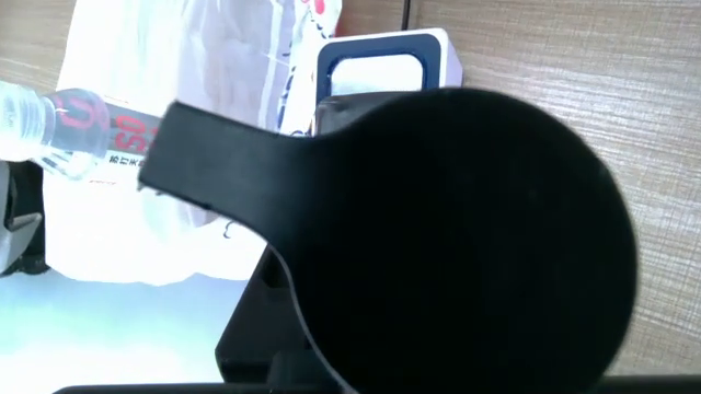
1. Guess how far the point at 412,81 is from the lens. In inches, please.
~9.2 inches.
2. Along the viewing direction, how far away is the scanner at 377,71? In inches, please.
~9.6 inches.
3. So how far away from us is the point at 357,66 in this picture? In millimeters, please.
~249 millimeters.
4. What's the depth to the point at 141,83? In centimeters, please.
~30.9 centimeters.
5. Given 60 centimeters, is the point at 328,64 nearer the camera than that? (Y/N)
Y.
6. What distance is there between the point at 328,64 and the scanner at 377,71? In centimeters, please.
~3.9 centimeters.
